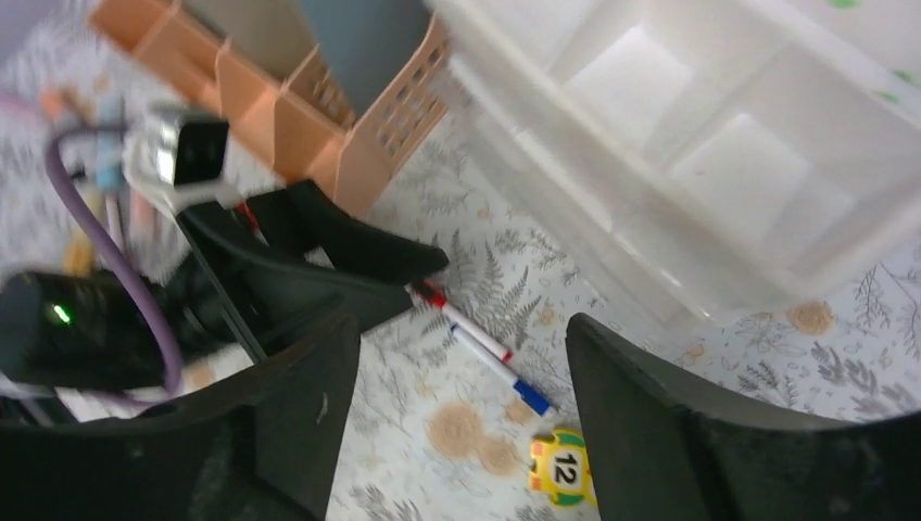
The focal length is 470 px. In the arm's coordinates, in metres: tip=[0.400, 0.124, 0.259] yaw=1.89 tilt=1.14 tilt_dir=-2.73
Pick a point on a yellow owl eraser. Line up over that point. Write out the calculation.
Yellow owl eraser: at (560, 472)
Going straight down, the gripper lands at: (527, 362)
Error right in the image ≈ 0.023 m
Error up in the image ≈ -0.082 m
Image right, in the arm's axes = (cos(yaw), sin(yaw)) = (cos(1.89), sin(1.89)) = (-0.314, 0.949)
Image up, in the arm's axes = (-sin(yaw), cos(yaw)) = (-0.949, -0.314)
Move = error right · image right + error up · image up = 0.023 · (-0.314, 0.949) + (-0.082) · (-0.949, -0.314) = (0.071, 0.048) m
Goal = tip + move = (0.400, 0.124) + (0.071, 0.048) = (0.471, 0.172) m
Length of the move = √(0.071² + 0.048²) = 0.086 m
Lined up before moving (within 0.02 m)? 0.086 ≥ 0.02, so no
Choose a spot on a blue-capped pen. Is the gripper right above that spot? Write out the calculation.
Blue-capped pen: at (532, 396)
Going straight down, the gripper lands at: (527, 362)
Error right in the image ≈ 0.004 m
Error up in the image ≈ -0.028 m
Image right, in the arm's axes = (cos(yaw), sin(yaw)) = (cos(1.89), sin(1.89)) = (-0.314, 0.949)
Image up, in the arm's axes = (-sin(yaw), cos(yaw)) = (-0.949, -0.314)
Move = error right · image right + error up · image up = 0.004 · (-0.314, 0.949) + (-0.028) · (-0.949, -0.314) = (0.025, 0.013) m
Goal = tip + move = (0.400, 0.124) + (0.025, 0.013) = (0.425, 0.137) m
Length of the move = √(0.025² + 0.013²) = 0.028 m
Lined up (within 0.02 m)? 0.028 ≥ 0.02, so no
